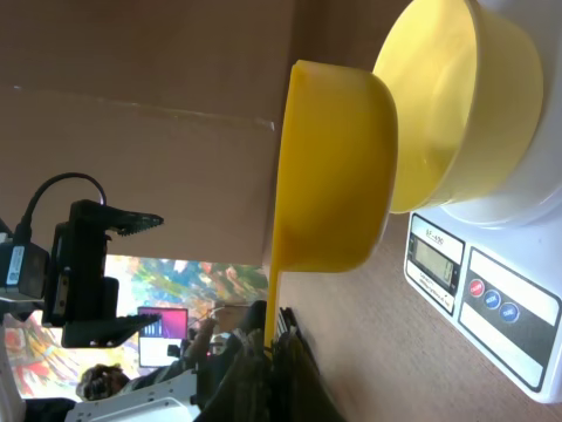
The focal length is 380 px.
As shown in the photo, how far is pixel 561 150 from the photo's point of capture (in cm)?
16.9

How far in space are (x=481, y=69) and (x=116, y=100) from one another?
92.4cm

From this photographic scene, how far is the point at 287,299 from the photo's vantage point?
772mm

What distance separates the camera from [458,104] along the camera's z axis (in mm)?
234

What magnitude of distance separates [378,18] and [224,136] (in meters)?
0.59

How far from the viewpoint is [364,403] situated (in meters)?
0.41

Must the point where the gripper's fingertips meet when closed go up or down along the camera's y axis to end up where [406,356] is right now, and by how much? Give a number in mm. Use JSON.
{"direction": "down", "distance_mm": 97}

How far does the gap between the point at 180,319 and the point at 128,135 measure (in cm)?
180.8

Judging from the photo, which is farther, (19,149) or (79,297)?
(19,149)

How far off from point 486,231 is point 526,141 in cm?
6.7

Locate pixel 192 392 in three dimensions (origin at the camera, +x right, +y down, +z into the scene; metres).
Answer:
(-0.120, 0.246, 0.515)

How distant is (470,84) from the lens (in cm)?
22.5

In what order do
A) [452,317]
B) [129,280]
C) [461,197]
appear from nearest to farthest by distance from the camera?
1. [461,197]
2. [452,317]
3. [129,280]

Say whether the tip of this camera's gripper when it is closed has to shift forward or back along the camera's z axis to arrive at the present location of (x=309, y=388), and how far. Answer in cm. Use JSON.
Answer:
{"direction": "back", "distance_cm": 3.1}

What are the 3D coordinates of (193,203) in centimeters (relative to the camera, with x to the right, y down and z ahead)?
(-23.5, -2.1, 102.4)

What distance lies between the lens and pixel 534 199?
183mm

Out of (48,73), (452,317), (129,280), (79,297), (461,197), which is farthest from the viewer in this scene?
(129,280)

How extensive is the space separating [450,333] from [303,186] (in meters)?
0.24

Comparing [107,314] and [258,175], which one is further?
[258,175]

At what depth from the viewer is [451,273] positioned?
0.862ft

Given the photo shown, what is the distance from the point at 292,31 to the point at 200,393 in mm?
816

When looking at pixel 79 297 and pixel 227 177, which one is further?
pixel 227 177

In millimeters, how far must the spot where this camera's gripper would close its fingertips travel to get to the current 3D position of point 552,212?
165

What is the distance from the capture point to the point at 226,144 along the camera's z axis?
99.4 centimetres

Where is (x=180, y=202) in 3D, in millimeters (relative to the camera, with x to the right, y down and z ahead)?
(-268, -24, 1017)

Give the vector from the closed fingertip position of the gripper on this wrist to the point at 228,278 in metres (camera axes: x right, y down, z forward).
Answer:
(-0.364, 0.438, 2.573)

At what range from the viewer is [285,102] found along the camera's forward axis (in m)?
0.99
